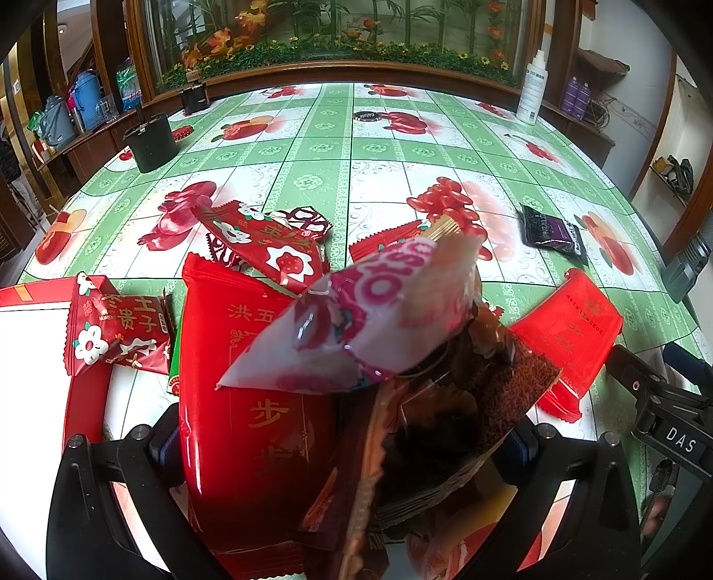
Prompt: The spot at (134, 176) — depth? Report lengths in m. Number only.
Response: 0.228

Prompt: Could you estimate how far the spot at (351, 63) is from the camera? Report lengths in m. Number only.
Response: 0.789

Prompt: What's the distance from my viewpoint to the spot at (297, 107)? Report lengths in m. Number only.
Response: 0.322

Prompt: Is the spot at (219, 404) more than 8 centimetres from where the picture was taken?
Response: No.

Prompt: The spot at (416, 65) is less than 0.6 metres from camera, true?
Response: No.

